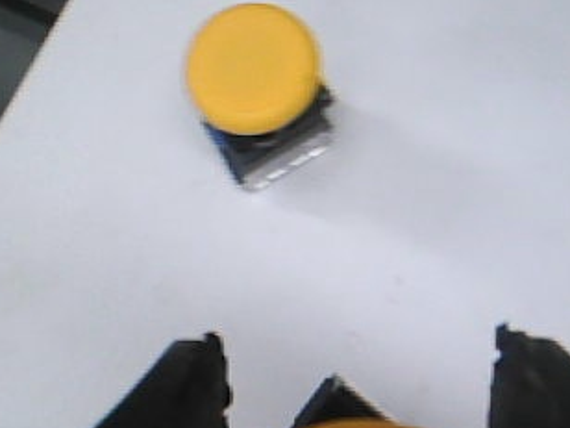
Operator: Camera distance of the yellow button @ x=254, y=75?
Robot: 25.0 cm
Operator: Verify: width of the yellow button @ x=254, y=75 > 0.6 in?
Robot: Yes
